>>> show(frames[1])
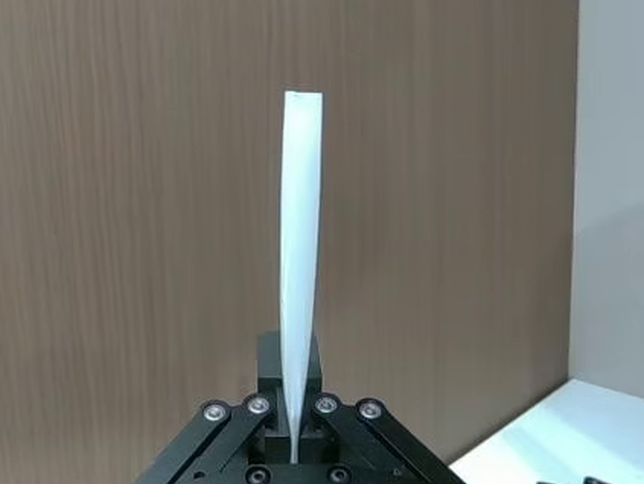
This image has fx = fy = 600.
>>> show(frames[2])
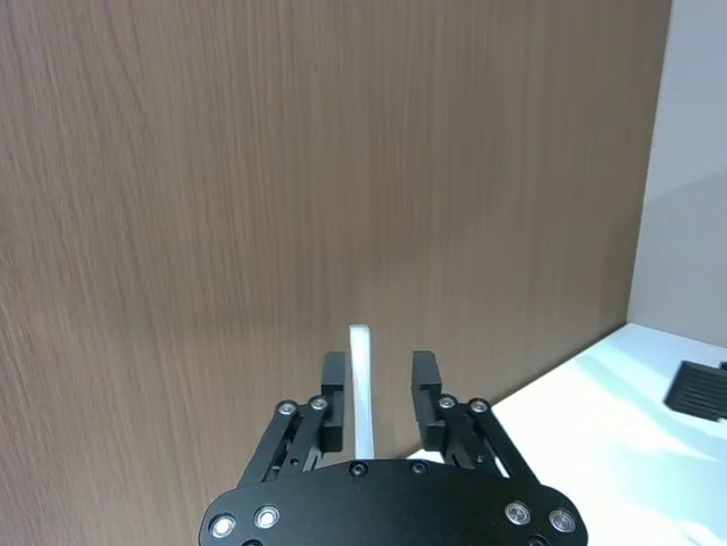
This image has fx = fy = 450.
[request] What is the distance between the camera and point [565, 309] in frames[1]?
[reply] 747 millimeters
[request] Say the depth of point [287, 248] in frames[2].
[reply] 294 millimeters
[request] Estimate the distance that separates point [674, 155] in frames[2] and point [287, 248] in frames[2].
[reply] 558 millimeters
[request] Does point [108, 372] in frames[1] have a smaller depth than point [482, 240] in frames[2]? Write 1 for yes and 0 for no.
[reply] 1
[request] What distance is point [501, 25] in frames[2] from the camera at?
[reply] 367 millimeters
